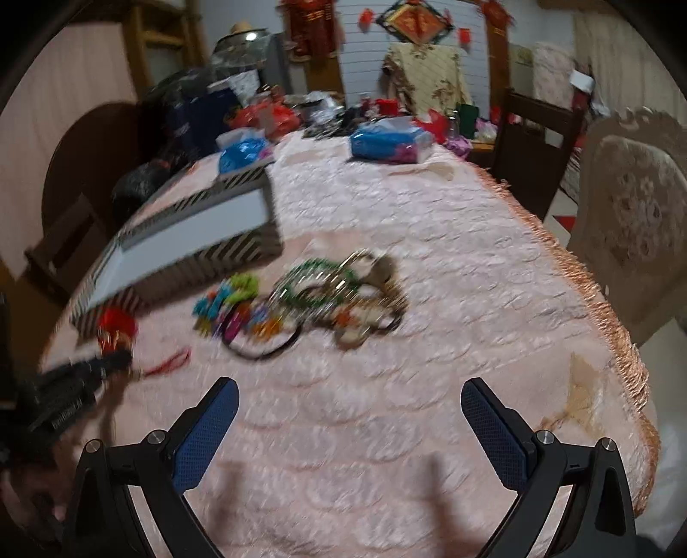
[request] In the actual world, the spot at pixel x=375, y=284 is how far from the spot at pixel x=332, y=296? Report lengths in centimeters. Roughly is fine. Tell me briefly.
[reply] 4 cm
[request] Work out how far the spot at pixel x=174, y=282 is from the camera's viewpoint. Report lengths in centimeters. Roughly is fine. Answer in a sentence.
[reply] The depth is 24 cm.
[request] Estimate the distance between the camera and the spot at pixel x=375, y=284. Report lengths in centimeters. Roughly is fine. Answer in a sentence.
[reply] The spot at pixel x=375, y=284 sits about 21 cm away.
